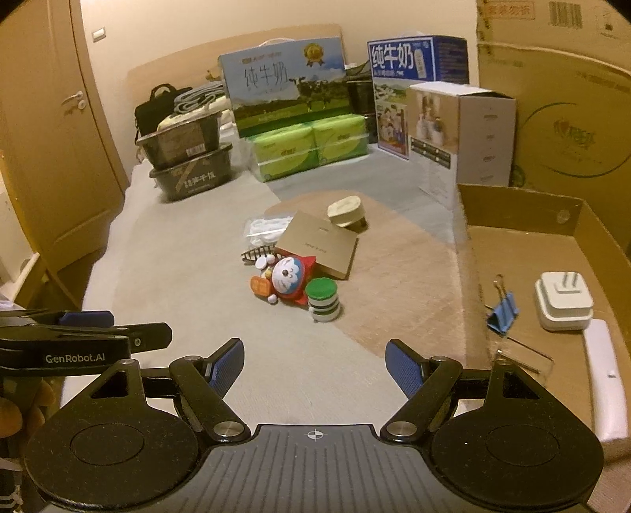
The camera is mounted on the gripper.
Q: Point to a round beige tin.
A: [347, 209]
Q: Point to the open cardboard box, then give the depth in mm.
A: [517, 205], 325 mm
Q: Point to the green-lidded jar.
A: [323, 300]
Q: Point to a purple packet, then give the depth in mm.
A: I'd need a view that shows the purple packet, and this one doesn't.
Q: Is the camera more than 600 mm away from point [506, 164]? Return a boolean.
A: false
